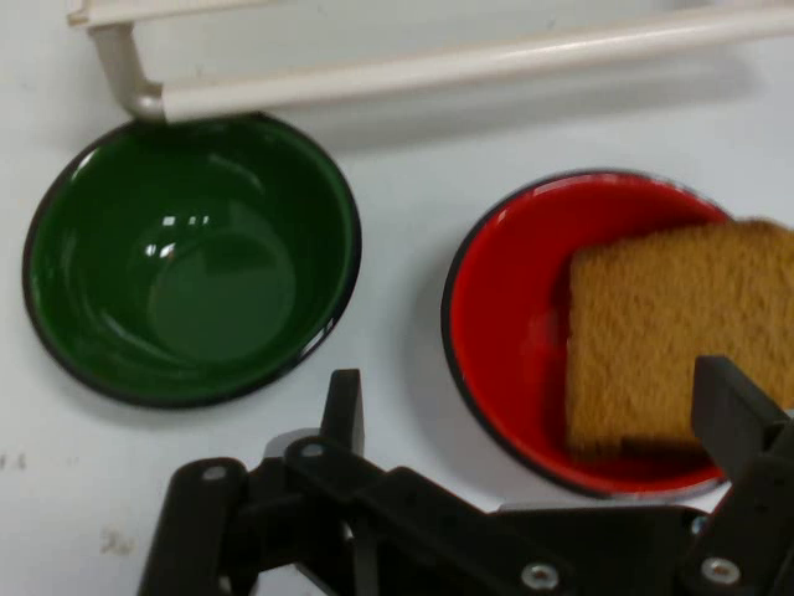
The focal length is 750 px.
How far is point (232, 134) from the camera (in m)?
0.381
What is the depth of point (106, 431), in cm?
37.8
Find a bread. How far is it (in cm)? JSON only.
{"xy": [663, 298], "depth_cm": 35.2}
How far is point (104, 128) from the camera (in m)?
0.446
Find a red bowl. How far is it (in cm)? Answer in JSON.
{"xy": [505, 292], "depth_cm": 38.2}
